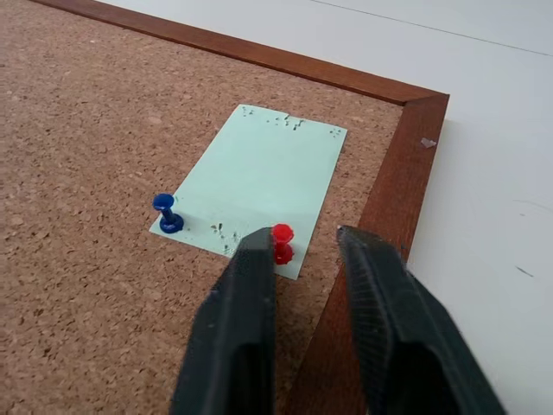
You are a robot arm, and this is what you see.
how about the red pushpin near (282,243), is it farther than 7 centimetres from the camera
Yes
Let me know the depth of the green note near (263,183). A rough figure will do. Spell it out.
Twelve centimetres
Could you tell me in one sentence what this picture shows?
A dark two-fingered gripper reaches over a wood-framed cork board where a pale green sheet of paper sits with a red and a blue pushpin.
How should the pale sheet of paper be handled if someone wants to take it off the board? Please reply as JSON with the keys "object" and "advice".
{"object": "pale green sheet of paper", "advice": "Pull out any pins holding it first, then lift it gently by an edge so it doesn't tear."}
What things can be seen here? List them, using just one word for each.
Corkboard, frame, paper, pushpins, gripper
